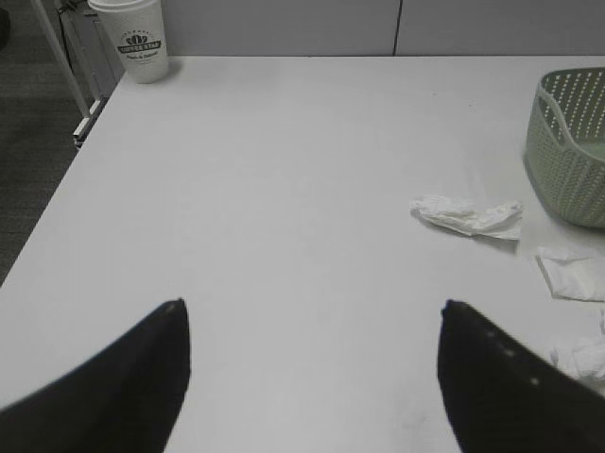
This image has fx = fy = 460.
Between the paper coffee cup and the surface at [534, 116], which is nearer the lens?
The surface at [534, 116].
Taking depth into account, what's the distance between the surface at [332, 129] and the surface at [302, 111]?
About 5.3 centimeters.
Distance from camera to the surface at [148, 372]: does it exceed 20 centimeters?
No.
